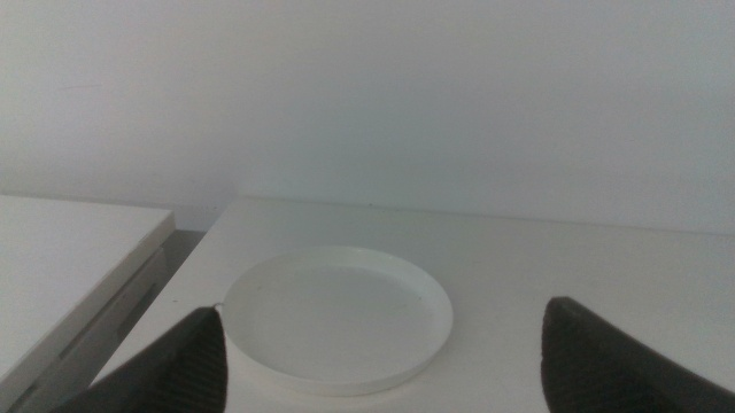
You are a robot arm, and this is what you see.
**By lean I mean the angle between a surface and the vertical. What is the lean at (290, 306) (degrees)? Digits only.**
89

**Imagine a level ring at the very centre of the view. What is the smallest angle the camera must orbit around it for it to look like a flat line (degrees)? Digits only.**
24

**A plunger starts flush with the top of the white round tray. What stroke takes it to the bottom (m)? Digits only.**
0.017

